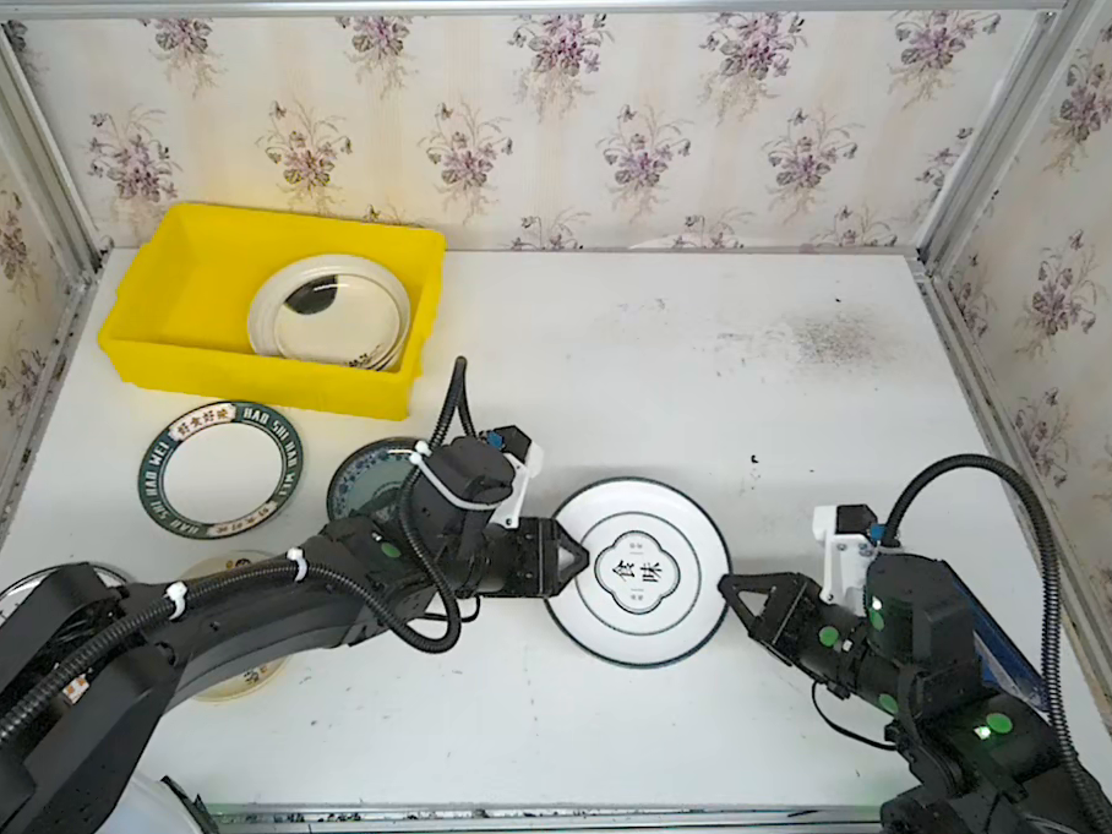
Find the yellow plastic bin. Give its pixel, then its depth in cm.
(301, 311), 111.4 cm
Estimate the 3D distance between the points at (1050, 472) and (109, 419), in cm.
111.3
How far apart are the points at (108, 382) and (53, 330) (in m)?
0.192
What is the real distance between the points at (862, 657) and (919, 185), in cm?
76.5
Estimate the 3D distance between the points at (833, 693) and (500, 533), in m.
0.291
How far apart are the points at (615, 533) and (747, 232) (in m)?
0.596
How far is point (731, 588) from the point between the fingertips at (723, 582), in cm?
1.4
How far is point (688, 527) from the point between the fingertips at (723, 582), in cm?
6.0
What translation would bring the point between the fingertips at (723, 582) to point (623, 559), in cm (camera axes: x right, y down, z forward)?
-8.7, -1.5, 2.5
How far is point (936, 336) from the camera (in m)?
1.180
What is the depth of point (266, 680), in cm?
85.0
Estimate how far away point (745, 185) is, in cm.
122.6
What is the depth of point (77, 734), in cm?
43.0
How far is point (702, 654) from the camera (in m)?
0.782
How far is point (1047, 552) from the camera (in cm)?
59.3
